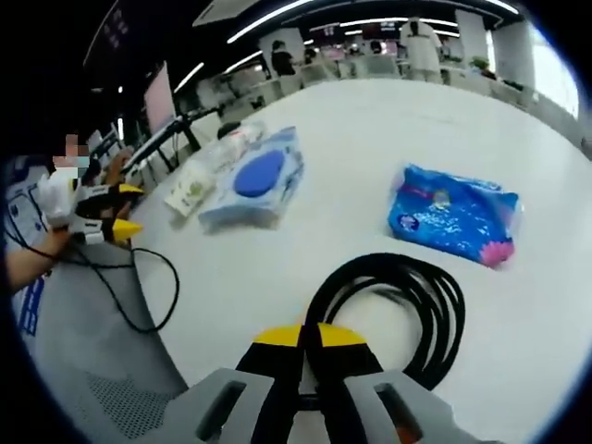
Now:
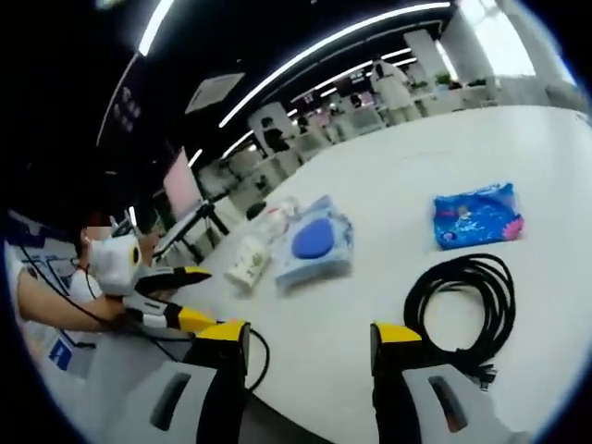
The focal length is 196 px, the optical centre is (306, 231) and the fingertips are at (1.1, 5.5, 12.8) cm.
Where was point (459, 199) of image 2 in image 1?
[440, 179]
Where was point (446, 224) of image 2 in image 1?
[412, 204]
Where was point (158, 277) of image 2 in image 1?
[94, 198]
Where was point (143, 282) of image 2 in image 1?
[82, 205]
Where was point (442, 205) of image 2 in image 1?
[414, 179]
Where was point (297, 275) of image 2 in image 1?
[222, 215]
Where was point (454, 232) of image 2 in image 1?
[418, 220]
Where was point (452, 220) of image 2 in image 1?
[422, 203]
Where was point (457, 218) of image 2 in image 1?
[429, 203]
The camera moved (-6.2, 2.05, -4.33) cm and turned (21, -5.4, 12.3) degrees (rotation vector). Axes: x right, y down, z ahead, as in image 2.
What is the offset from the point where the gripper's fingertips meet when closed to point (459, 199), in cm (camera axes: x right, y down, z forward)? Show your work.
Match in image 1: (440, 179)
Lens distortion: too large to triangulate
Depth ≈ 19.3 cm
Right of the camera ≈ 19.7 cm
Down from the camera ≈ -4.2 cm
Offset = (right, down, depth) − fingertips = (19.7, -4.2, 19.3) − (1.1, 5.5, 12.8) = (18.6, -9.7, 6.5) cm
Between the fingers? no
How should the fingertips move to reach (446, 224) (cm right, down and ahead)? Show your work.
Match in image 1: (412, 204)
Lens distortion: too large to triangulate
Depth ≈ 19.7 cm
Right of the camera ≈ 17.3 cm
Down from the camera ≈ -0.9 cm
Offset = (right, down, depth) − fingertips = (17.3, -0.9, 19.7) − (1.1, 5.5, 12.8) = (16.2, -6.4, 6.9) cm
Between the fingers? no
